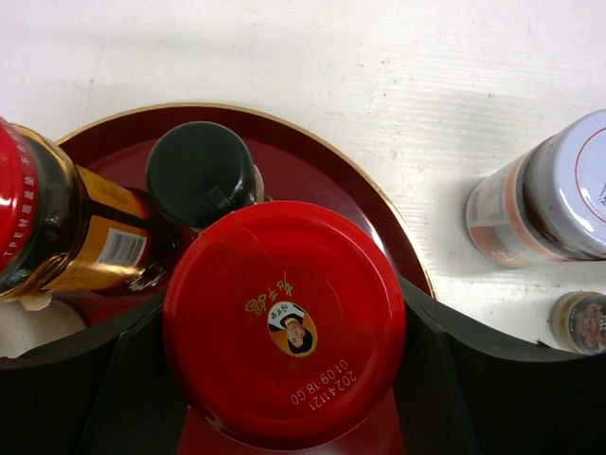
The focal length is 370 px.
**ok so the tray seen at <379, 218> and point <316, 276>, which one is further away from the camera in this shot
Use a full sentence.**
Of the two, the tray seen at <379, 218> and point <316, 276>, the farther is the tray seen at <379, 218>.

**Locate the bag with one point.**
The camera can't see the bag from here.

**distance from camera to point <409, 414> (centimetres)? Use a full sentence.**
From the lens, point <409, 414> is about 10.4 centimeters away.

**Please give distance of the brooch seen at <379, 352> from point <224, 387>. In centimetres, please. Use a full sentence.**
I can't spot any brooch.

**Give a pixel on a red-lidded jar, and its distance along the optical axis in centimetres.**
<284, 321>, 9.6 centimeters

